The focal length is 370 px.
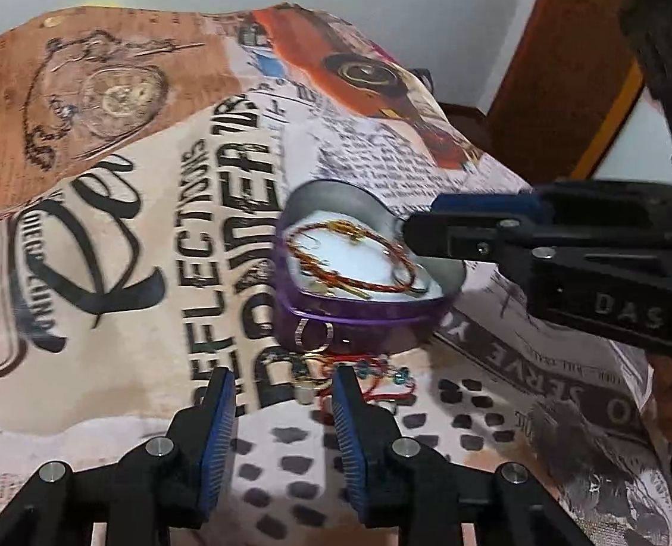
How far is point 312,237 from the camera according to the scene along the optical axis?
0.610 feet

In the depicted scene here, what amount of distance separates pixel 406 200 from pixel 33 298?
0.825ft

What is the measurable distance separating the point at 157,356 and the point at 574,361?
0.229 metres

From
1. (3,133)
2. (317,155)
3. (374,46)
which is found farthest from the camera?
(374,46)

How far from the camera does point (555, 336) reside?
7.88 inches

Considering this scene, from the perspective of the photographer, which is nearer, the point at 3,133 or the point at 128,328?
the point at 128,328

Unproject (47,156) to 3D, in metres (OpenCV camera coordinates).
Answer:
(-0.342, -0.149, 0.324)

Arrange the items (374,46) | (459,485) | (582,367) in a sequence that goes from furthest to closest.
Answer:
(374,46), (582,367), (459,485)

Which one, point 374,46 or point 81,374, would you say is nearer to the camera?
point 81,374

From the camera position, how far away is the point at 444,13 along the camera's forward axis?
1.420 m

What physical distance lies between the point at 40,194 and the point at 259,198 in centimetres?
30.4

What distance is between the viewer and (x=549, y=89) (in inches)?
60.56

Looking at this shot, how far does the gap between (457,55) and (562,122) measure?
66.1 cm

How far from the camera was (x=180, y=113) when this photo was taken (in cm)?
38.4

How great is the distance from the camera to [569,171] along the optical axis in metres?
1.570

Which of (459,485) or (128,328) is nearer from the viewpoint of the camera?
(459,485)

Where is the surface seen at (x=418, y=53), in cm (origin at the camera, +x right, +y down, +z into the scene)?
(45.2, -110.2, 157.7)

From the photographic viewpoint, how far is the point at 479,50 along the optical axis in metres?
1.687

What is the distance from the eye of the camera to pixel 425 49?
157.6cm

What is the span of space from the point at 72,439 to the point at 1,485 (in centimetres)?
4.0

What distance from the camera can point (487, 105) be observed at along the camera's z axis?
1.977 metres

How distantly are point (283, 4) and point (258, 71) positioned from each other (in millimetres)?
369

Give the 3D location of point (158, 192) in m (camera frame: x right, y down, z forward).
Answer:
(-0.123, -0.058, 0.230)
